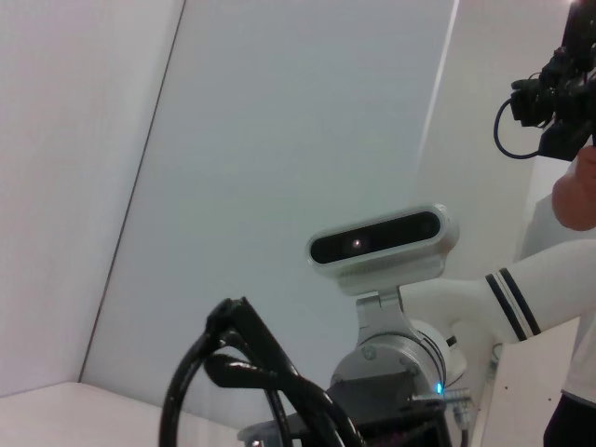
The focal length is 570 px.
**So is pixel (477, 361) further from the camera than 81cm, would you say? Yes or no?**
yes

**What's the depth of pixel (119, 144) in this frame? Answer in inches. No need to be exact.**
30in

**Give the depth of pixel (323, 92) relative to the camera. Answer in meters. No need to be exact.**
0.81m

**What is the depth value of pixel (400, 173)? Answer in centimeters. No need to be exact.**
79cm

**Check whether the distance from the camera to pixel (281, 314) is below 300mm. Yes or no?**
no

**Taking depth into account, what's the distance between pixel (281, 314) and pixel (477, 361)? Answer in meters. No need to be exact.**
1.23m

